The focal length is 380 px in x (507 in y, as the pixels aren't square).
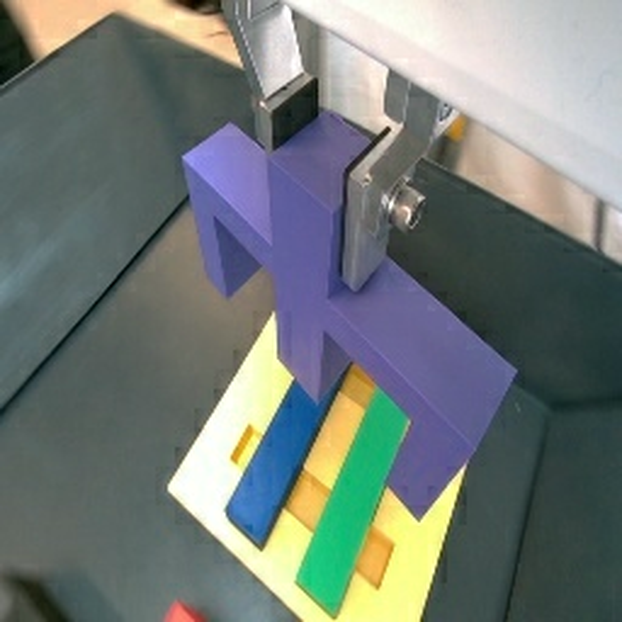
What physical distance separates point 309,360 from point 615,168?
132 mm

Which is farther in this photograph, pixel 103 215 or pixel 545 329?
pixel 103 215

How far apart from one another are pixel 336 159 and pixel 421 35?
2.41 inches

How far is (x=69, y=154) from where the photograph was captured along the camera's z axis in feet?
1.58

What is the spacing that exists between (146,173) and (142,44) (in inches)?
5.14

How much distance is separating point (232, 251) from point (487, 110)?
15.7cm

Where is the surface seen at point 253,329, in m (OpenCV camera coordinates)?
(-0.064, 0.018, 0.482)

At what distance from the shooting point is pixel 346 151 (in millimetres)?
127

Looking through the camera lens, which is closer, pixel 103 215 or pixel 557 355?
pixel 557 355

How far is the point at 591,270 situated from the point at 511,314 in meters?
0.08

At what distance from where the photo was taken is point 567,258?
350 mm

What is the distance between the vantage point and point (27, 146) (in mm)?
455

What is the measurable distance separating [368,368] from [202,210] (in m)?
0.10

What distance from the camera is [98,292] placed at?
1.626 ft

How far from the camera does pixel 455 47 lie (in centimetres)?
6.2

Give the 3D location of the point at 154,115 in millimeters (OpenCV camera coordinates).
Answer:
(-216, -212, 544)

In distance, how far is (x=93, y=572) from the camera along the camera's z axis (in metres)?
0.37

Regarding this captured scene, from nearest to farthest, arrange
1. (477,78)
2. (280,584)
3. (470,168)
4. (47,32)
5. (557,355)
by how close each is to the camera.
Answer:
(477,78), (280,584), (557,355), (470,168), (47,32)

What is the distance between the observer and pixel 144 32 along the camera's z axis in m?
0.51

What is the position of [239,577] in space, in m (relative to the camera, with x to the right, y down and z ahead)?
(-0.063, 0.194, 0.365)

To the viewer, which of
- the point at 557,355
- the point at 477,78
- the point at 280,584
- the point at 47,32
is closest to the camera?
the point at 477,78

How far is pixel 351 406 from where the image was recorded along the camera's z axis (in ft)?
1.25

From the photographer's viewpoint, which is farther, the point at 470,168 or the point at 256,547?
the point at 470,168
